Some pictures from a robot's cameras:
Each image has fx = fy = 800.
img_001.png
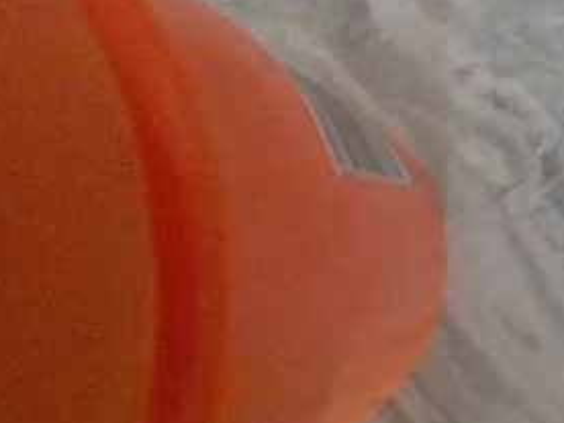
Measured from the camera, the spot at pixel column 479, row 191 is 4.6 inches away.
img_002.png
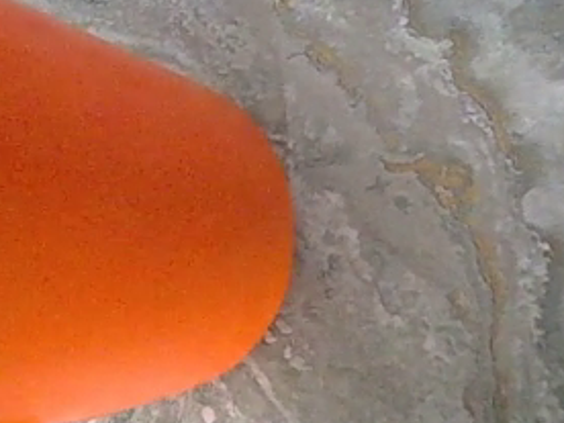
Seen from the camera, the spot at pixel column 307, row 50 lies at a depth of 5.2 inches.
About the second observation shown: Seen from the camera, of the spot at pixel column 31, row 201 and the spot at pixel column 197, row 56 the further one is the spot at pixel column 197, row 56.
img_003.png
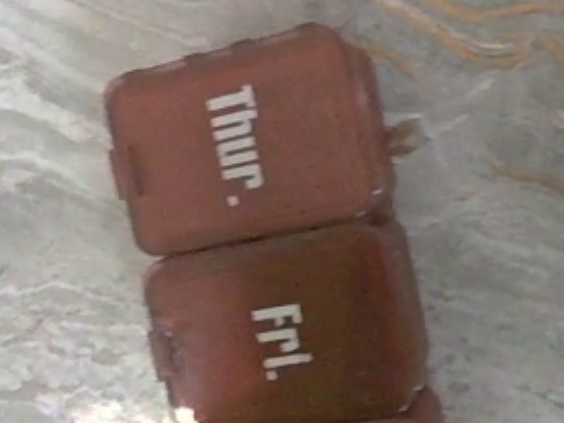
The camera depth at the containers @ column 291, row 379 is 4.6 inches.
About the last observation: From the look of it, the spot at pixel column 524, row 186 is 5.0 inches from the camera.
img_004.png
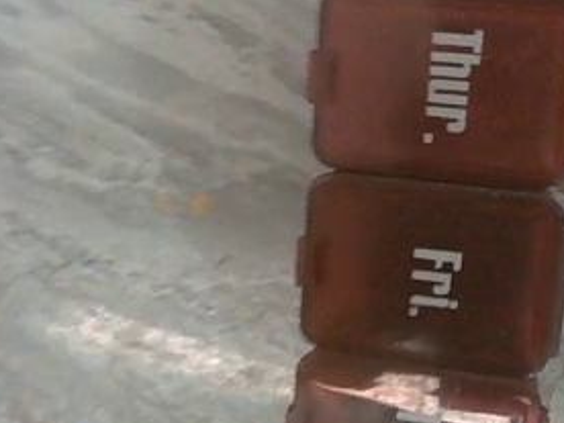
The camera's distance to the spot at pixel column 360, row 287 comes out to 4.8 inches.
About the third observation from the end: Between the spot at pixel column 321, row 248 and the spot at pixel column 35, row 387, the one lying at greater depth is the spot at pixel column 321, row 248.
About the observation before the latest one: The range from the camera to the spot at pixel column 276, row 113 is 4.5 inches.
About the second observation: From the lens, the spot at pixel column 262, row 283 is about 4.7 inches away.
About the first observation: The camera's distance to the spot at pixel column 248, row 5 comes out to 5.2 inches.
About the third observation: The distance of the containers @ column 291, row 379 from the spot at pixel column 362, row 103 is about 1.6 inches.
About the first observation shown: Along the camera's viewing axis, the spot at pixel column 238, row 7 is 5.2 inches out.
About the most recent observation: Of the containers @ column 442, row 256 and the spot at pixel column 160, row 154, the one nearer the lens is the containers @ column 442, row 256.
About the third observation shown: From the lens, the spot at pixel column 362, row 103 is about 4.5 inches away.
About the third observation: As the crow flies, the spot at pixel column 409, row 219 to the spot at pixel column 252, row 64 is 1.5 inches.
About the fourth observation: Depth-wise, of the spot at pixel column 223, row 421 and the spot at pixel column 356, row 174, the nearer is the spot at pixel column 356, row 174.
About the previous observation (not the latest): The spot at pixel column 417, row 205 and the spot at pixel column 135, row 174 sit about 1.8 inches from each other.
